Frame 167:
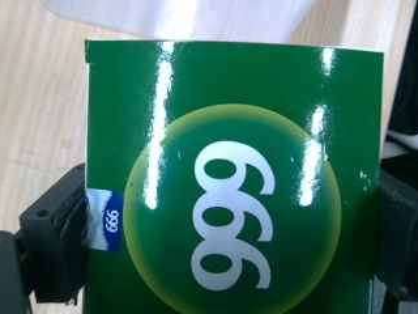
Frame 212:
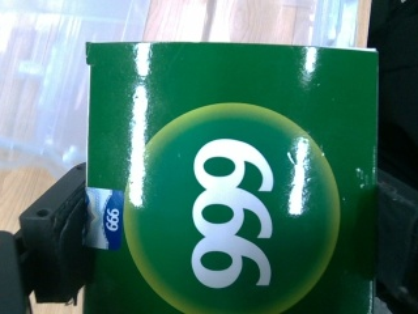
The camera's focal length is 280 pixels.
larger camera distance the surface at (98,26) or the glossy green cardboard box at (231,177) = surface at (98,26)
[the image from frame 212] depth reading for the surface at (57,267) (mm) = 64
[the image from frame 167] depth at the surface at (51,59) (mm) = 185
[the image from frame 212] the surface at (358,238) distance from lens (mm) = 75
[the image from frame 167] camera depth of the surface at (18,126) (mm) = 182
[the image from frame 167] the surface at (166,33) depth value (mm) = 188
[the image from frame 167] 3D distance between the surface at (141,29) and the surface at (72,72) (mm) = 55
